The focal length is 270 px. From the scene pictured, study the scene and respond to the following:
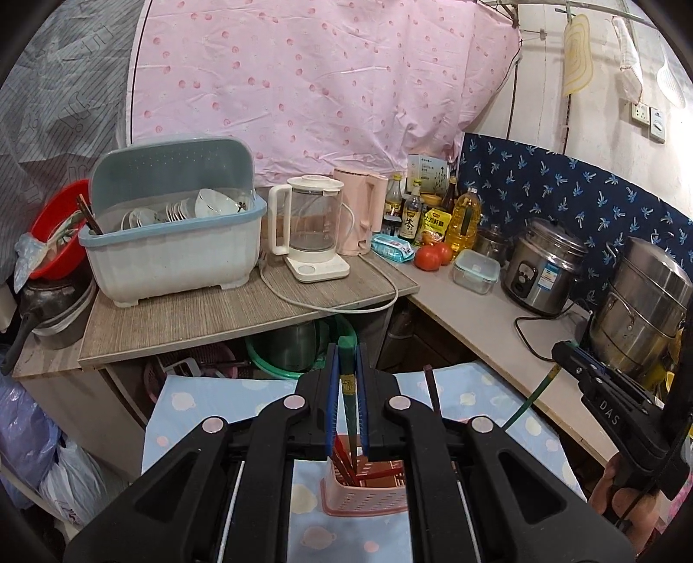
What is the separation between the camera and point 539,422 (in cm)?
38.8

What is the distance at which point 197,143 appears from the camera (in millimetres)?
459

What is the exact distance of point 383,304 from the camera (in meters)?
0.715

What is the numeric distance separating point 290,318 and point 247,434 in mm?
446

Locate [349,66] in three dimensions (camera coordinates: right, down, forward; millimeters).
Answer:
(8, -670, 636)

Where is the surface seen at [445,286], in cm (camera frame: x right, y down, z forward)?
(29.7, 1.6, 76.5)

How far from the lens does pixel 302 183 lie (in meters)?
0.570

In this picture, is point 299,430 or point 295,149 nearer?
point 299,430

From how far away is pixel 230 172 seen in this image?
1.851 feet

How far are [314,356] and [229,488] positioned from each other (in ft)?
2.528

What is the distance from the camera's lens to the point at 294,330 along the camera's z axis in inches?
28.13

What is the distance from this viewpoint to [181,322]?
1.424 feet

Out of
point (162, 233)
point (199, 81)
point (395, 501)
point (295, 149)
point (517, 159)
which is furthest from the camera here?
point (517, 159)

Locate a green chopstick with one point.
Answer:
(348, 402)

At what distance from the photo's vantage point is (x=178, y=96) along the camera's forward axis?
44.9cm

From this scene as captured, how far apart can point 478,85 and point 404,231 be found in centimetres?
77.2

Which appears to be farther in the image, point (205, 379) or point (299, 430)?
point (205, 379)

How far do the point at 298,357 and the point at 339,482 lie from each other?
23.38 inches
